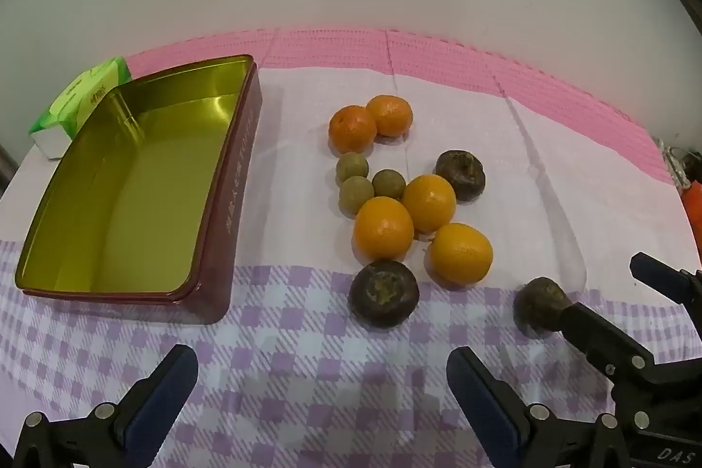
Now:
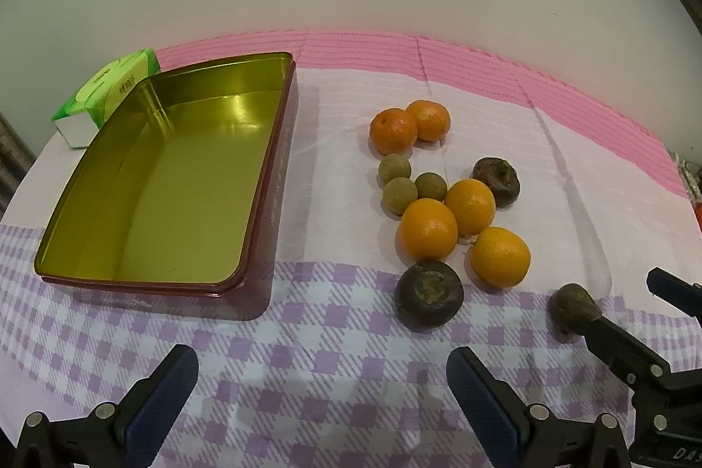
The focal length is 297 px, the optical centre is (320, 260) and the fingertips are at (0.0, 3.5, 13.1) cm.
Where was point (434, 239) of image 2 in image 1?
[387, 239]
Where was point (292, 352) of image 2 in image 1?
[251, 354]
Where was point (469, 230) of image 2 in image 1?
[428, 226]
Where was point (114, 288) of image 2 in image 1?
[89, 299]
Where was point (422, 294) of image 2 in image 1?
[374, 295]
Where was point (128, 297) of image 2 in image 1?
[102, 307]
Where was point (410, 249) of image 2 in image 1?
[364, 249]
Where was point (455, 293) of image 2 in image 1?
[409, 292]
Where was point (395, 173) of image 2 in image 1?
[351, 172]
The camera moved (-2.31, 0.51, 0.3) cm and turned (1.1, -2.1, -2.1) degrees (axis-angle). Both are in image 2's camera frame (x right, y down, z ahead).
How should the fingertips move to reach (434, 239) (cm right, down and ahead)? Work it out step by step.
In image 1: (387, 239)
Lens distortion: too large to triangulate
Depth by eye ≈ 17.9 cm
Right of the camera ≈ 7.2 cm
Down from the camera ≈ -1.3 cm
Offset = (right, down, depth) − fingertips = (7.2, -1.3, 17.9) − (0.0, 3.5, 13.1) = (7.2, -4.8, 4.8) cm
Between the fingers? no
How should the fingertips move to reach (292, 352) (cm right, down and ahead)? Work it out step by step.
In image 1: (251, 354)
Lens distortion: too large to triangulate
Depth by eye ≈ 17.9 cm
Right of the camera ≈ -1.7 cm
Down from the camera ≈ 5.7 cm
Offset = (right, down, depth) − fingertips = (-1.7, 5.7, 17.9) − (0.0, 3.5, 13.1) = (-1.7, 2.2, 4.8) cm
Between the fingers? no
